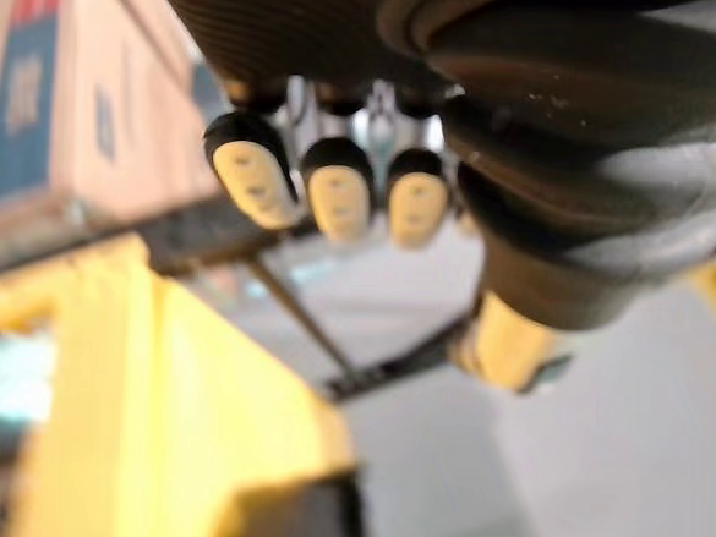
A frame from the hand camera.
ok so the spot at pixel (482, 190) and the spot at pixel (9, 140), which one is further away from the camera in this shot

spot at pixel (9, 140)

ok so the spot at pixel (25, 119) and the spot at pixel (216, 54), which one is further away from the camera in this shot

spot at pixel (25, 119)

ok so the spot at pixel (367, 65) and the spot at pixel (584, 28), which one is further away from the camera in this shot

spot at pixel (367, 65)

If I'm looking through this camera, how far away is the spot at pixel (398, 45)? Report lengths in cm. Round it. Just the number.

6

